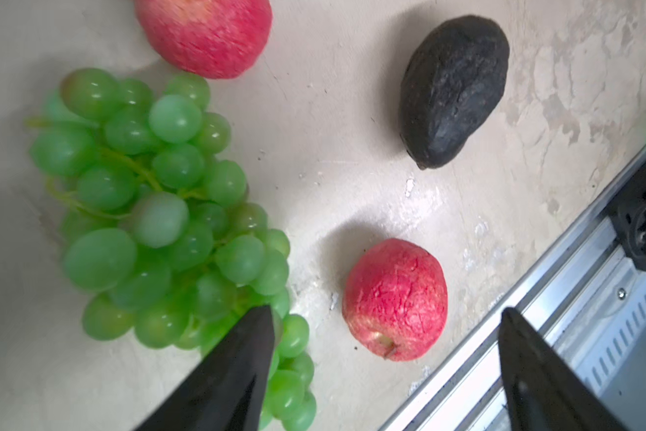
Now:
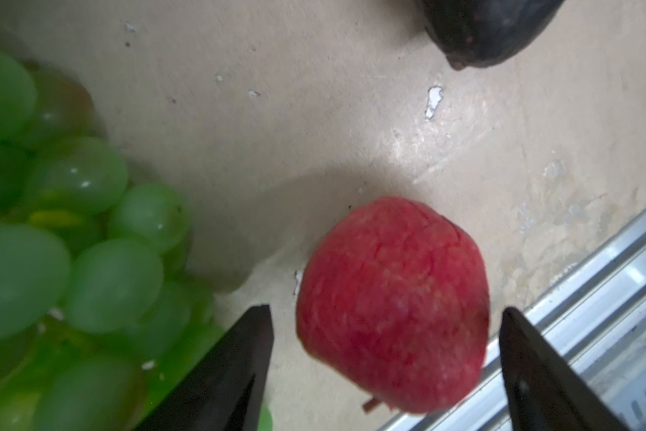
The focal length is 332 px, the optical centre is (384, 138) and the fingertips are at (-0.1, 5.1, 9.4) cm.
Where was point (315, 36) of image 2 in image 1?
[349, 154]
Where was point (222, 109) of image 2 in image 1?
[300, 192]
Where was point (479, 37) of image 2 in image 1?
[431, 156]
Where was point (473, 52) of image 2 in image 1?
[429, 161]
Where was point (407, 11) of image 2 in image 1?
[394, 140]
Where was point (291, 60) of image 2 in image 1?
[336, 166]
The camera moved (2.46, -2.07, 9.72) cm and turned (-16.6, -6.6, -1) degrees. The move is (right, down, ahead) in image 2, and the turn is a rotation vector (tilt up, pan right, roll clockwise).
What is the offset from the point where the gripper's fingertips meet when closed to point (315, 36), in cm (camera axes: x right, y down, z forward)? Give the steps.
Match in image 1: (349, 154)
Lens distortion: small
With the camera's turn undone = (349, 154) rotated by (16.6, 6.6, 1) degrees = (388, 56)
Disparity in x = 388 - 315 = 73 px
Pixels from centre = 388 - 384 = 4 px
Depth = (focal length * move right - pixels from centre * move ahead) / disparity = (332 * 2.46 - 4 * 9.72) / 73 = (816.72 - 38.88) / 73 = 777.84 / 73 = 10.7 cm
Right of the camera: about -2.2 cm
Down from the camera: about -3.1 cm
Offset = (right, down, depth) - fingertips = (-2.2, -3.1, 10.7) - (-0.1, 5.1, 9.4) = (-2.1, -8.2, 1.3) cm
Between the fingers? no
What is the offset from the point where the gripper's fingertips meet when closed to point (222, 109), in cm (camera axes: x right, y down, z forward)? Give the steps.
Match in image 1: (300, 192)
Lens distortion: small
With the camera's turn undone = (300, 192) rotated by (16.6, 6.6, 1) degrees = (340, 94)
Disparity in x = 340 - 222 = 118 px
Pixels from centre = 340 - 384 = -44 px
Depth = (focal length * move right - pixels from centre * move ahead) / disparity = (332 * 2.46 - (-44) * 9.72) / 118 = (816.72 - (-427.68)) / 118 = 1244.4 / 118 = 10.5 cm
Right of the camera = (x - centre x) * depth / focal length = (222 - 384) * 10.5 / 332 = -5.1 cm
Down from the camera = (y - centre y) * depth / focal length = (109 - 138) * 10.5 / 332 = -0.9 cm
Offset = (right, down, depth) - fingertips = (-5.1, -0.9, 10.5) - (-0.1, 5.1, 9.4) = (-5.0, -6.0, 1.1) cm
Between the fingers? no
